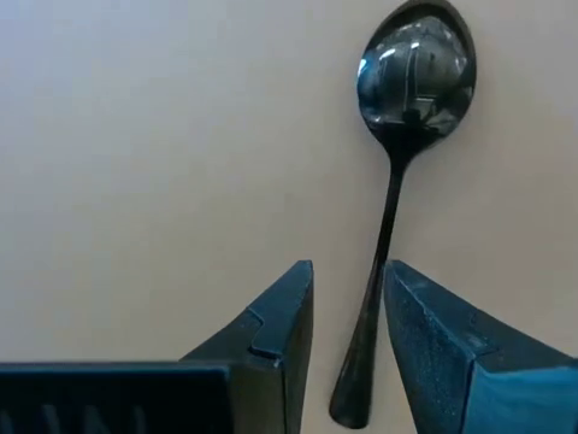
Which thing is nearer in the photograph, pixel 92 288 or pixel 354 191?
pixel 354 191

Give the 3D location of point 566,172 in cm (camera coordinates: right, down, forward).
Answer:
(10.0, -1.6, 13.3)

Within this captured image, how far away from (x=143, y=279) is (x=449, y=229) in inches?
5.49

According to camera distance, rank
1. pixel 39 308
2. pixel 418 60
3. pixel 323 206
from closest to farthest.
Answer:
1. pixel 418 60
2. pixel 323 206
3. pixel 39 308

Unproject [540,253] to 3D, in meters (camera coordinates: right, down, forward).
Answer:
(0.095, 0.014, 0.141)

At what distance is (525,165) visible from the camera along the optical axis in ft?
0.45

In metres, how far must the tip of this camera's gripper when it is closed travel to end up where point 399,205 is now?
0.06

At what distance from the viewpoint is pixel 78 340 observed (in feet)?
0.69

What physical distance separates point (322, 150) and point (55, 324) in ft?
0.54

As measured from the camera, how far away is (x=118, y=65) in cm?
17.5

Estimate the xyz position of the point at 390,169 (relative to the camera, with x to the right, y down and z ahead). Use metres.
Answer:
(0.037, -0.017, 0.140)

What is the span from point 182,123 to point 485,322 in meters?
0.14

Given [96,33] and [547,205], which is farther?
[96,33]

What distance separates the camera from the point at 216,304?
0.601 feet

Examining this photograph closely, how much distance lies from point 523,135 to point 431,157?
33 millimetres

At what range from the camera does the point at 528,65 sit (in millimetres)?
131

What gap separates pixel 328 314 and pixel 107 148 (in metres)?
0.12

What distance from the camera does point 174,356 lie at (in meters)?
0.20

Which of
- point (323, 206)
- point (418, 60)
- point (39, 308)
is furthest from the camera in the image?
point (39, 308)

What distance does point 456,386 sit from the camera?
0.06 m

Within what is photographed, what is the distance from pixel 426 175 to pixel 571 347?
88 millimetres

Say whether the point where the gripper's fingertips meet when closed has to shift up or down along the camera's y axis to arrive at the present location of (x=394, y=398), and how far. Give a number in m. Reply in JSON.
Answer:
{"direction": "down", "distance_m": 0.060}

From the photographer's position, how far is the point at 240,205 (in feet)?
0.56

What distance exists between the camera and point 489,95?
13.6 centimetres

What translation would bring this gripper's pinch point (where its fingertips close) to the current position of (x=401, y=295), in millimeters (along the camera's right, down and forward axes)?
(6, 0, -19)

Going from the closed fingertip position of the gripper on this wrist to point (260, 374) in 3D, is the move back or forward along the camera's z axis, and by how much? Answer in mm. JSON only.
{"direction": "back", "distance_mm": 63}
